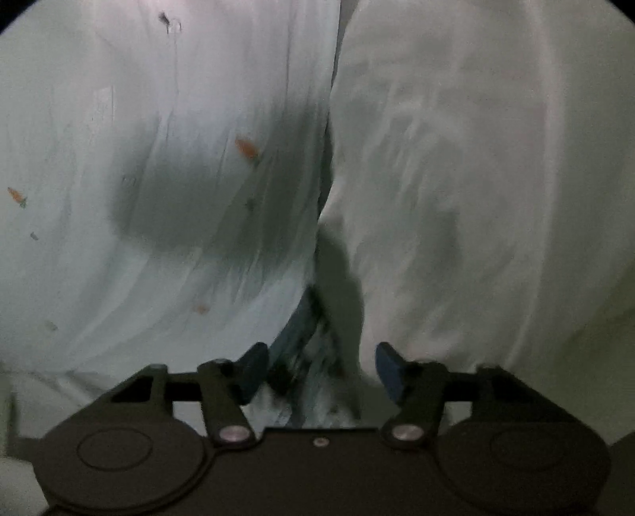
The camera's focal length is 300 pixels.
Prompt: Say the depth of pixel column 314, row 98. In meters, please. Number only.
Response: 0.426

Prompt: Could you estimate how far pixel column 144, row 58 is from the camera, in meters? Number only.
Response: 0.291

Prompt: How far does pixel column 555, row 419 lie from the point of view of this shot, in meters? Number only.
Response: 0.049

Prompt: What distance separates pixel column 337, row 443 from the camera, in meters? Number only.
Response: 0.054

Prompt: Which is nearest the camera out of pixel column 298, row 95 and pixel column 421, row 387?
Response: pixel column 421, row 387

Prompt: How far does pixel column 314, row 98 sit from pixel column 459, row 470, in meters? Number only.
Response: 0.507

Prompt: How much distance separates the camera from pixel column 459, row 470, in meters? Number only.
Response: 0.041

